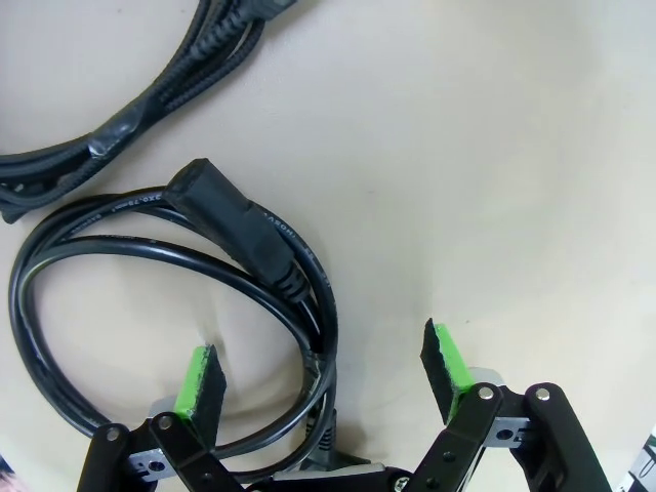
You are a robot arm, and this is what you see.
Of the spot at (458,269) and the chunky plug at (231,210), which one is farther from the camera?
the spot at (458,269)
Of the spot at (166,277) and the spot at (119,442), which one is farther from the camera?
the spot at (166,277)
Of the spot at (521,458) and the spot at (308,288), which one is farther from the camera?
the spot at (308,288)
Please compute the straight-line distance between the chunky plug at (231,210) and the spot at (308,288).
4.5 cm
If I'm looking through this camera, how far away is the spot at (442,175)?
13.9 cm
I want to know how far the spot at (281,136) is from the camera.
12.9 cm
